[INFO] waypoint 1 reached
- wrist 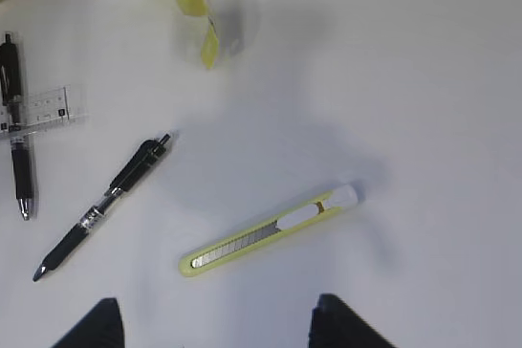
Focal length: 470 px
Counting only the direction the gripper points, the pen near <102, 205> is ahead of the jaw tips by 212mm.
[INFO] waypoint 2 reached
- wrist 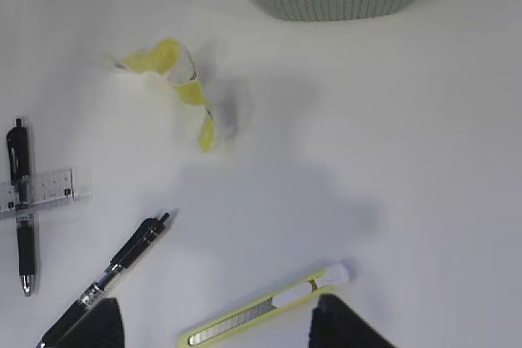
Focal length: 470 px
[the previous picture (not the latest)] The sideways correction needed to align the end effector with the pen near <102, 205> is 76mm left.
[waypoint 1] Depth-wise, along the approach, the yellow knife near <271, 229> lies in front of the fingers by 172mm.
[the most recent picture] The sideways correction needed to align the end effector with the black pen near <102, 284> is 79mm left.
